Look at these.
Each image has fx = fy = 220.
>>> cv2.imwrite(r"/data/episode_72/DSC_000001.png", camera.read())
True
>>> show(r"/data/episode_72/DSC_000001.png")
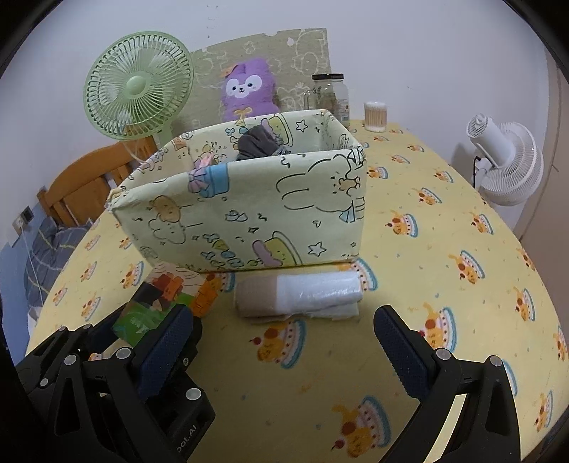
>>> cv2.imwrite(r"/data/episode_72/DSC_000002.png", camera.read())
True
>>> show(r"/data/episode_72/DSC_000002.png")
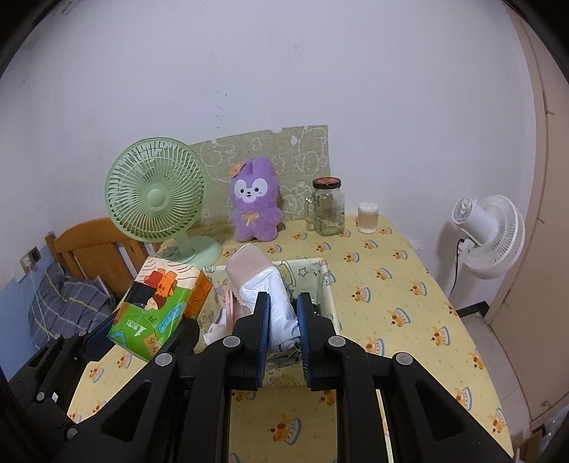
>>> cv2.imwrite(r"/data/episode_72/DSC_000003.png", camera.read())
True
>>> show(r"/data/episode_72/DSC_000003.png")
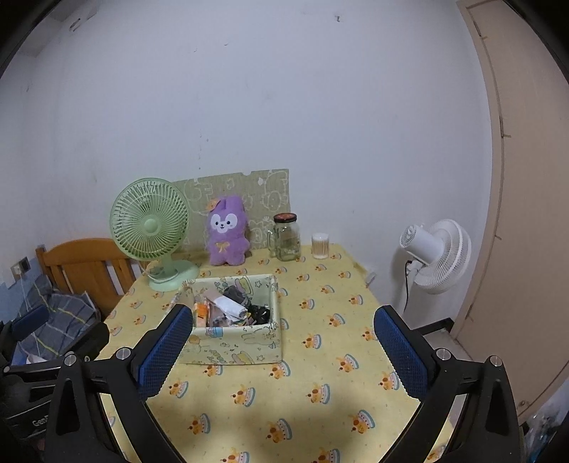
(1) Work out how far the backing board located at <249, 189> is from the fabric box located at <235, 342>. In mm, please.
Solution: About 533 millimetres
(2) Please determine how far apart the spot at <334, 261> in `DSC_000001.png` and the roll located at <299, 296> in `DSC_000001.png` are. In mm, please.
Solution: About 45 millimetres
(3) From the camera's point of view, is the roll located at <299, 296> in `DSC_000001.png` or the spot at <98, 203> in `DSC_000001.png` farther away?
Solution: The spot at <98, 203> in `DSC_000001.png`
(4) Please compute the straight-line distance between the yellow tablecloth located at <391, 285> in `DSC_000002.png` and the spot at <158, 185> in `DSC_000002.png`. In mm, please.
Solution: About 473 millimetres
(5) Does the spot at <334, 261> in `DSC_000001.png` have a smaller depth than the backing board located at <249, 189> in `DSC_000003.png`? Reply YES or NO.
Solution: YES
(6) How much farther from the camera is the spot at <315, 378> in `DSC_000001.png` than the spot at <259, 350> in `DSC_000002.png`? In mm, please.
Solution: 44 millimetres
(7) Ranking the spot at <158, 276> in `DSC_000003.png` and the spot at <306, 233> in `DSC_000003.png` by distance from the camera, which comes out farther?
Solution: The spot at <306, 233> in `DSC_000003.png`
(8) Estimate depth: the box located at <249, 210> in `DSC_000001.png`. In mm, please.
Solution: About 141 millimetres
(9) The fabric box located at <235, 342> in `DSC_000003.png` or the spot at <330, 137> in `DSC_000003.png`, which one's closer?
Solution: The fabric box located at <235, 342> in `DSC_000003.png`
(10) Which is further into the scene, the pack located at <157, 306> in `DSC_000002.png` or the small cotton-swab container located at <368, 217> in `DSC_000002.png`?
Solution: The small cotton-swab container
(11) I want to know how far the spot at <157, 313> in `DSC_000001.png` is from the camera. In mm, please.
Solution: About 125 millimetres
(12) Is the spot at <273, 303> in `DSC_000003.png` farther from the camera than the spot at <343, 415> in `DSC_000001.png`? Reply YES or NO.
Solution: YES
